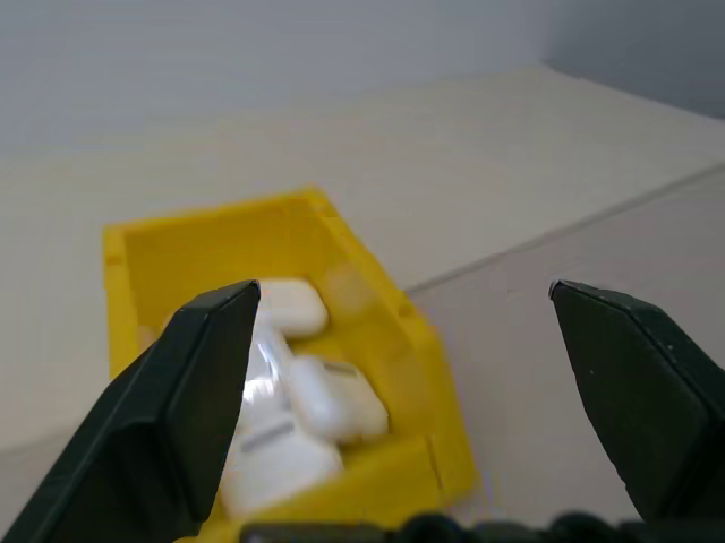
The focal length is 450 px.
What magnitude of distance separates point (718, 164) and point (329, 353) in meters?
0.545

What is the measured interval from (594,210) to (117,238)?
399 mm

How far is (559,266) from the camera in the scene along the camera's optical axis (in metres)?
0.346

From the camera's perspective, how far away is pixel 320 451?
7.45 inches

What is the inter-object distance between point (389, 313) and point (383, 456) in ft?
0.184

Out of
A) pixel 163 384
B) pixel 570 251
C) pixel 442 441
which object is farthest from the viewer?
pixel 570 251

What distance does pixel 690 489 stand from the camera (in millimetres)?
63

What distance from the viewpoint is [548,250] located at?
0.363 m

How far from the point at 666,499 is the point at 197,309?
8.0 cm

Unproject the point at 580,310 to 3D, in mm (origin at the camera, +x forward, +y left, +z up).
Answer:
(89, -44, -8)

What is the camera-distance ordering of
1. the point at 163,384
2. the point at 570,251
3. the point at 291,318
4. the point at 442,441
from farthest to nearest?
the point at 570,251
the point at 291,318
the point at 442,441
the point at 163,384

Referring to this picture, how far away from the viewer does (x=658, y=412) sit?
0.220ft

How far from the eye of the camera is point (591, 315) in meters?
0.086

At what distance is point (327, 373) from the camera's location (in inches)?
8.55

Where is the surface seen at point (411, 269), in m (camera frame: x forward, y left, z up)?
(0.335, -0.036, 0.002)

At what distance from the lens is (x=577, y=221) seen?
40.4 cm

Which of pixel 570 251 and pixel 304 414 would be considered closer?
pixel 304 414

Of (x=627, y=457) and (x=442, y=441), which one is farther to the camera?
(x=442, y=441)

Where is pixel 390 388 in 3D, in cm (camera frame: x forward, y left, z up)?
(20.2, -1.2, -5.3)

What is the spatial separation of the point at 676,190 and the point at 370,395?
43.5 centimetres

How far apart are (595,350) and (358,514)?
0.365 ft

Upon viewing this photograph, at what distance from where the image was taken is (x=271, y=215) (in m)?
0.252

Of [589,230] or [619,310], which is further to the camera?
[589,230]
